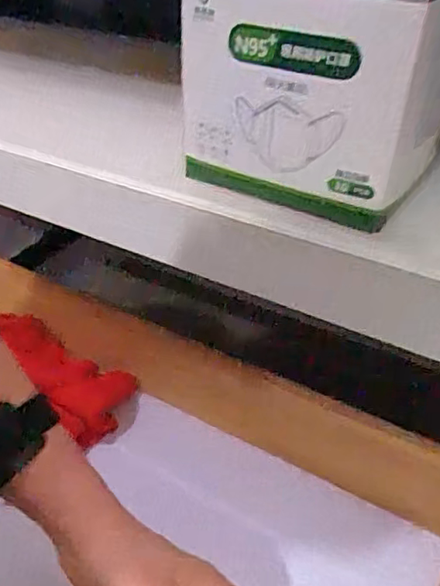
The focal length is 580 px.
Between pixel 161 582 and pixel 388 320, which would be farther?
pixel 388 320

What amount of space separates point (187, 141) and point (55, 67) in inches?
13.97

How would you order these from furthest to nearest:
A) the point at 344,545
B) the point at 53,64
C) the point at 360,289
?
the point at 53,64, the point at 344,545, the point at 360,289

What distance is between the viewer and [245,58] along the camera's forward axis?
34.8 cm

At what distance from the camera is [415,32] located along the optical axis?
0.296 metres

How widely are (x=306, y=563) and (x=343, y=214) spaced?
0.290 metres

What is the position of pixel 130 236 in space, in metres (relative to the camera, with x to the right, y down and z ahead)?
(-0.070, -0.044, 0.452)

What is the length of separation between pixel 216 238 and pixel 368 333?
0.389ft

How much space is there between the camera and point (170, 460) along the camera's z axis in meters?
0.549

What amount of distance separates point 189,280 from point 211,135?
0.370ft

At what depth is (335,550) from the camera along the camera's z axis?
48.5 cm

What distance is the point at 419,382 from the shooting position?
0.402 metres

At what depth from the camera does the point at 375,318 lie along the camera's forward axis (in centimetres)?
37.6

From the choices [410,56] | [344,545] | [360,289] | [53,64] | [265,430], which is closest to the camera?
[410,56]

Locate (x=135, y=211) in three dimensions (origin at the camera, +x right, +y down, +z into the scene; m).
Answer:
(-0.063, -0.060, 0.436)

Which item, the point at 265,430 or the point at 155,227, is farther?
the point at 265,430

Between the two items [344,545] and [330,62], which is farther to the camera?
[344,545]

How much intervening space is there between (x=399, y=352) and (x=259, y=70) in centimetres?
19.4

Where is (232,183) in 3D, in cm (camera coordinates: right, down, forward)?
(0.7, -7.3, 40.2)

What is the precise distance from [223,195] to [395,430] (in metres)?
0.223

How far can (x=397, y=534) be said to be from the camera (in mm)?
497

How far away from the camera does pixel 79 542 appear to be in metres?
0.319

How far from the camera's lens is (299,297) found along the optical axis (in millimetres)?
398
